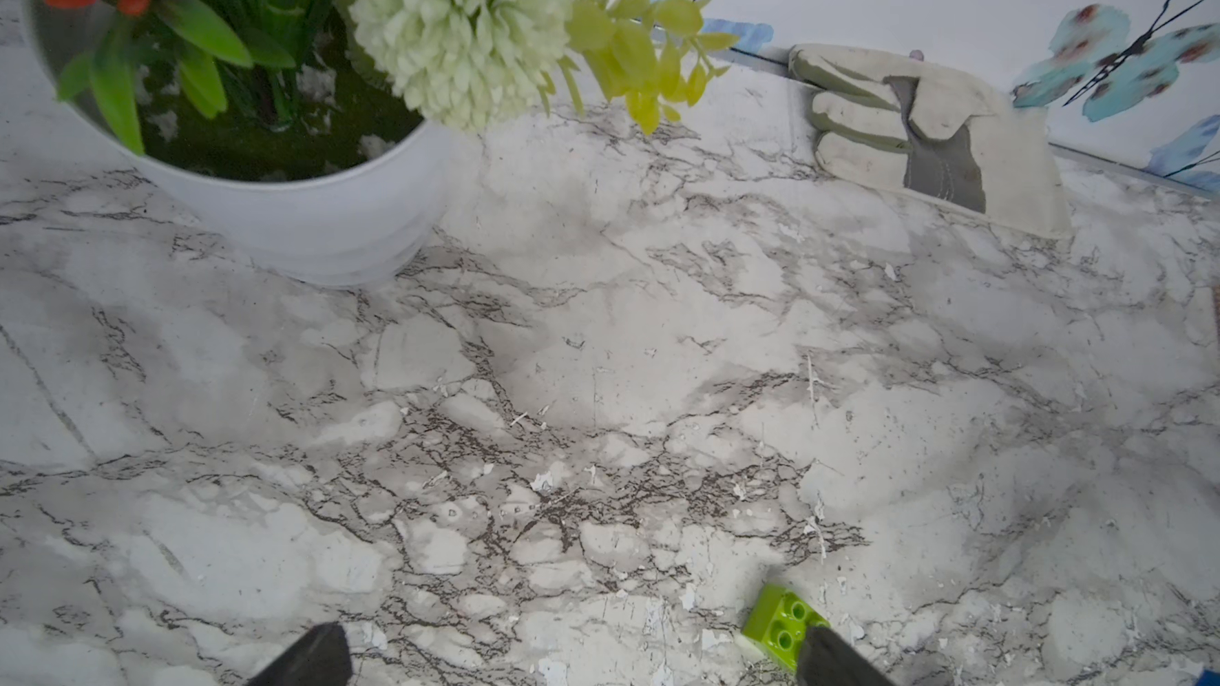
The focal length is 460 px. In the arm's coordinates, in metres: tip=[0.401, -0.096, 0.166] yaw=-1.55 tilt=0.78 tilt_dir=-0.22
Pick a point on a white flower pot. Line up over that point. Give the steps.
White flower pot: at (336, 229)
Spot straight below the gripper: (496, 575)
Offset right in the image ≈ -0.071 m
Offset up in the image ≈ 0.118 m
Image right, in the arm's axes = (cos(yaw), sin(yaw)) = (cos(-1.55), sin(-1.55)) = (0.021, -1.000)
Image up, in the arm's axes = (-sin(yaw), cos(yaw)) = (1.000, 0.021)
Move = offset right · image right + offset up · image up = -0.071 · (0.021, -1.000) + 0.118 · (1.000, 0.021) = (0.117, 0.073) m
Target = tip + move = (0.401, -0.096) + (0.117, 0.073) = (0.518, -0.023) m
Distance to move = √(0.117² + 0.073²) = 0.138 m
Lined up to begin with (within 0.02 m)? 0.138 ≥ 0.02, so no
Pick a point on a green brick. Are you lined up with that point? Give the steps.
Green brick: at (781, 617)
Spot straight below the gripper: (496, 575)
Offset right in the image ≈ 0.149 m
Offset up in the image ≈ -0.021 m
Image right, in the arm's axes = (cos(yaw), sin(yaw)) = (cos(-1.55), sin(-1.55)) = (0.021, -1.000)
Image up, in the arm's axes = (-sin(yaw), cos(yaw)) = (1.000, 0.021)
Move = offset right · image right + offset up · image up = 0.149 · (0.021, -1.000) + (-0.021) · (1.000, 0.021) = (-0.018, -0.149) m
Target = tip + move = (0.401, -0.096) + (-0.018, -0.149) = (0.383, -0.245) m
Distance to move = √((-0.018)² + (-0.149)²) = 0.150 m
Lined up (within 0.02 m)? 0.150 ≥ 0.02, so no
